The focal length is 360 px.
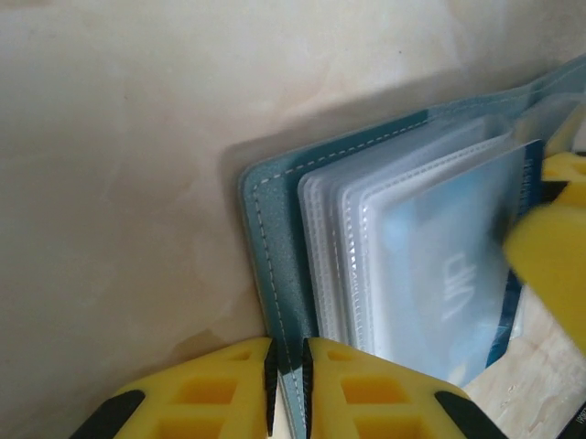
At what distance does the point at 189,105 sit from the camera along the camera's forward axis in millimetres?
66

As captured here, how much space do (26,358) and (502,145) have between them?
126mm

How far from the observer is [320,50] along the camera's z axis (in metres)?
0.078

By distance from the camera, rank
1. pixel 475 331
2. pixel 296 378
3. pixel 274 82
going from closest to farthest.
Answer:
pixel 274 82, pixel 296 378, pixel 475 331

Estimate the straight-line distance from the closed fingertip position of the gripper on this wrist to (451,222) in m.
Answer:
0.056

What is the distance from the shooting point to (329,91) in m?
0.083

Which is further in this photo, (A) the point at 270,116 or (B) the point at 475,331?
(B) the point at 475,331

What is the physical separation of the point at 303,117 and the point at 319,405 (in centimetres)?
5.9

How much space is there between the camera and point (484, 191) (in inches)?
3.98

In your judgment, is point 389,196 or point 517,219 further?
point 517,219

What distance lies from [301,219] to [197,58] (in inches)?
1.56

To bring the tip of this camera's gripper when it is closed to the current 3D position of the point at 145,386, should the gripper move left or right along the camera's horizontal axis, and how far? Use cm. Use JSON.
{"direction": "left", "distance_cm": 2.7}

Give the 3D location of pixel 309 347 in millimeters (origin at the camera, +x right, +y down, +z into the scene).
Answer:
(5, 29, 83)

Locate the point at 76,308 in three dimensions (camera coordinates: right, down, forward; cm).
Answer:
(-3.8, 1.5, 6.4)

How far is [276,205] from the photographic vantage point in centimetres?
7.9

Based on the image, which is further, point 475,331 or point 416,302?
point 475,331

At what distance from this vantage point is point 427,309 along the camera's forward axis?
104 mm

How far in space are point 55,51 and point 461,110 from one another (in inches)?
4.00

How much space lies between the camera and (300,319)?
92 mm

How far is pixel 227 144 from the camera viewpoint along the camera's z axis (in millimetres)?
72

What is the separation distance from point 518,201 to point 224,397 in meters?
0.103

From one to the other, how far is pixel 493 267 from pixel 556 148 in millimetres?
54

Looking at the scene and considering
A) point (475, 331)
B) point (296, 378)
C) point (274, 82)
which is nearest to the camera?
point (274, 82)

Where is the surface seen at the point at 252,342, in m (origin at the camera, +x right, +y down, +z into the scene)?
(-0.008, 0.028, 0.084)

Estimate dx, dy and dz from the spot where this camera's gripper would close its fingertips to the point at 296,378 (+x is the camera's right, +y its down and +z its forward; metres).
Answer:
(0.002, 0.008, 0.004)

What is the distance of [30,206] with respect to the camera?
56 millimetres

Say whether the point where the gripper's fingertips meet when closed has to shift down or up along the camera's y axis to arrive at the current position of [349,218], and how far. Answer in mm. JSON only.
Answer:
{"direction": "up", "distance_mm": 35}
